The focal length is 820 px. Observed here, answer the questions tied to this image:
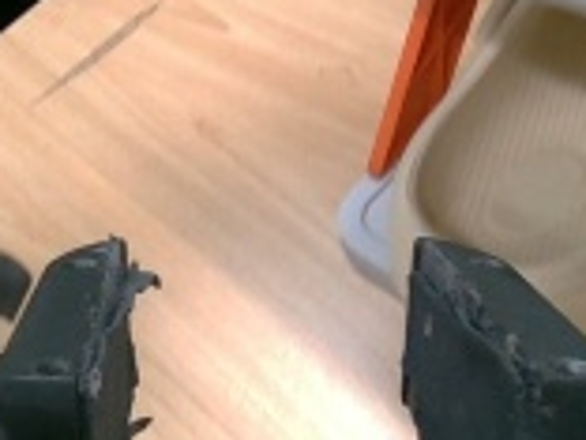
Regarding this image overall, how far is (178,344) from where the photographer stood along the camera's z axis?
31.6cm

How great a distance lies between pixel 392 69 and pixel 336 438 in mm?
176

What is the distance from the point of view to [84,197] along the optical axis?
1.229 feet

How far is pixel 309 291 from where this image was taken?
317 millimetres

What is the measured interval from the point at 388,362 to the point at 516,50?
0.11 metres

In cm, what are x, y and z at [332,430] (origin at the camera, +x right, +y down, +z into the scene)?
(1.3, 7.3, 28.2)

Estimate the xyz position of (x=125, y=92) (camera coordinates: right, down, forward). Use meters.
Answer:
(-0.086, -0.065, 0.413)

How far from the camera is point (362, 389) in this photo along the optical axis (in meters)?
0.29

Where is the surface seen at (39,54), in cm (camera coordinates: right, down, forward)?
(-14.2, -9.2, 44.8)

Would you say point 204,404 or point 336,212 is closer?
point 204,404

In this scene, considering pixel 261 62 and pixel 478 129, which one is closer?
pixel 478 129

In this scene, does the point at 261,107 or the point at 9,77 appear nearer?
the point at 261,107

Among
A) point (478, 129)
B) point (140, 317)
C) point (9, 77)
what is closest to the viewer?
point (478, 129)

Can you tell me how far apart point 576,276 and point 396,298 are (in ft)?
0.28

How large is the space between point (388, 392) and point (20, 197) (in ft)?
0.67

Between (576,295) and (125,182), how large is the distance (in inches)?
8.37

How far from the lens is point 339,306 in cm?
31.0

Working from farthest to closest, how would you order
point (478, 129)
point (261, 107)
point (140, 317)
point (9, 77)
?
point (9, 77) > point (261, 107) > point (140, 317) > point (478, 129)

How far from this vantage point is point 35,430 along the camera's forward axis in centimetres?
6.9

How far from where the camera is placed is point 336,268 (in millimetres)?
321

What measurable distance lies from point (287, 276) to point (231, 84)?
0.12 m

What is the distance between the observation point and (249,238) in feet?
1.11

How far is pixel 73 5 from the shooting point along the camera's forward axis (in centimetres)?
46.9
